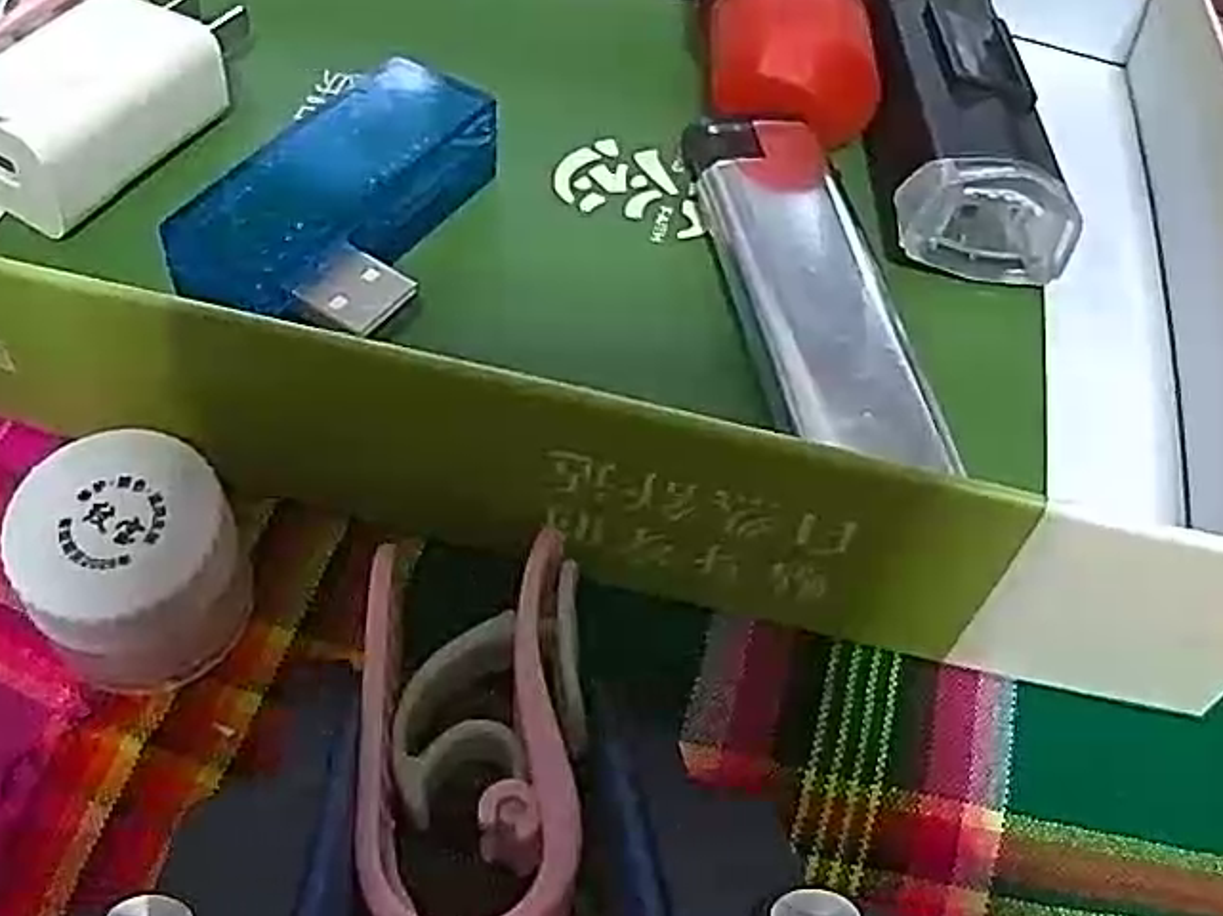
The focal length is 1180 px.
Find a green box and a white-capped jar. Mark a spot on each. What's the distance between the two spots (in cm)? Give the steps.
Green box: at (279, 390), depth ≈ 12.9 cm
White-capped jar: at (130, 556), depth ≈ 12.3 cm
Offset in the image plane ≈ 2.4 cm
Depth offset = 12.9 − 12.3 = 0.6 cm
Straight-line distance = √(offset in the image plane² + depth offset²) = √(2.4² + 0.6²) = 2.5 cm
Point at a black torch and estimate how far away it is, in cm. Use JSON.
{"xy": [966, 126], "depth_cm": 16.1}
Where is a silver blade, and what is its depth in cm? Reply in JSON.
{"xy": [827, 308], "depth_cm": 15.3}
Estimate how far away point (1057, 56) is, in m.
0.207
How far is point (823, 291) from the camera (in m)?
0.156
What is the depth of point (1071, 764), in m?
0.121
